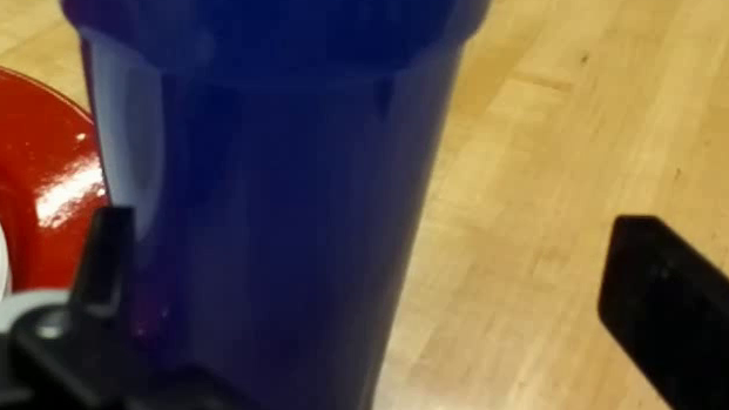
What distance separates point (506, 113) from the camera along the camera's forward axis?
0.393 meters

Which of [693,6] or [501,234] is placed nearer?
[501,234]

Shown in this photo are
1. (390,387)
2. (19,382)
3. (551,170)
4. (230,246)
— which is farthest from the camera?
(551,170)

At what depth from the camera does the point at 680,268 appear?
14.9cm

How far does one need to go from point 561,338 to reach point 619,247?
0.120 metres

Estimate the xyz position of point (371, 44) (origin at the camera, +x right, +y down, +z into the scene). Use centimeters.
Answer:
(0.1, -2.6, 13.8)

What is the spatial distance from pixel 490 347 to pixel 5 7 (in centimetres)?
30.4

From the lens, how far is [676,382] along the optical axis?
14.9 cm

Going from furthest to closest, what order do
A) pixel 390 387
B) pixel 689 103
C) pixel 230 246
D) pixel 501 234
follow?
pixel 689 103
pixel 501 234
pixel 390 387
pixel 230 246

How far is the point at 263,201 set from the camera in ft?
0.522

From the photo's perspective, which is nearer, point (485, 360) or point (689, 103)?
point (485, 360)

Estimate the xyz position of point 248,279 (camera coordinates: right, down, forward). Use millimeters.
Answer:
(-23, 15, 172)

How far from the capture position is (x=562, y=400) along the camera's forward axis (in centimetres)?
26.2

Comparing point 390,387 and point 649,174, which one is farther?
point 649,174

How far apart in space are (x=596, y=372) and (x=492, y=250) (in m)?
0.058

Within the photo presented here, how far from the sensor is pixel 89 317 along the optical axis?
0.113m

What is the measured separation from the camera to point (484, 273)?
0.304 meters

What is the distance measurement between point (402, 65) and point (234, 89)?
0.093 feet

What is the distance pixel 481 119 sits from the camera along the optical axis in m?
0.388

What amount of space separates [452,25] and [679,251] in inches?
2.05

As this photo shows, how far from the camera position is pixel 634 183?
1.166 feet

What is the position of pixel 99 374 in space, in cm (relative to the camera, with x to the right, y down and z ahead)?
(-3.1, 2.0, 10.0)

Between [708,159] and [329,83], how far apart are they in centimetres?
27.2
